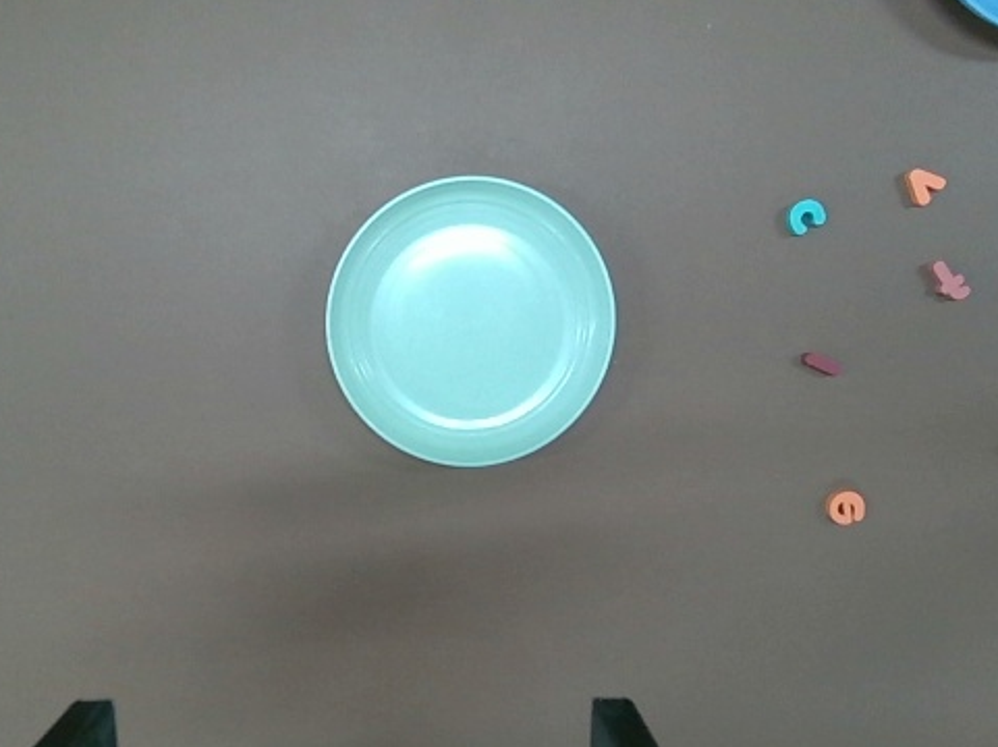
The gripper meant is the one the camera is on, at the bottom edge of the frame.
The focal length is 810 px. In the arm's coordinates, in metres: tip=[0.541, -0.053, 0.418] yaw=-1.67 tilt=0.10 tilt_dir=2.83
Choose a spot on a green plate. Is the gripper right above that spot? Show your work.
Green plate: at (472, 310)
Spot straight below the gripper: (404, 391)
Error right in the image ≈ 0.049 m
Error up in the image ≈ 0.056 m
Image right, in the arm's axes = (cos(yaw), sin(yaw)) = (cos(-1.67), sin(-1.67)) = (-0.099, -0.995)
Image up, in the arm's axes = (-sin(yaw), cos(yaw)) = (0.995, -0.099)
Move = error right × image right + error up × image up = 0.049 × (-0.099, -0.995) + 0.056 × (0.995, -0.099) = (0.051, -0.054) m
Goal = tip + move = (0.541, -0.053) + (0.051, -0.054) = (0.592, -0.107) m
Distance to move = √(0.051² + (-0.054)²) = 0.074 m
Lined up (within 0.02 m)? 0.074 ≥ 0.02, so no
